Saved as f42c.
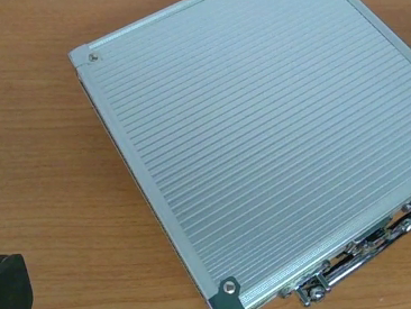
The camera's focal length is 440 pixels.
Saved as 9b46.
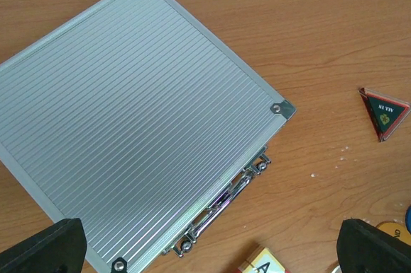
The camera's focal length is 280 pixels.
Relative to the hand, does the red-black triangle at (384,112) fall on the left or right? Right, I think.
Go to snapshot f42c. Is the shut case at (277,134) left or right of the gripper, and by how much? About 2.9 centimetres right.
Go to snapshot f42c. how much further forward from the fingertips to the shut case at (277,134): Estimated 17.5 centimetres.
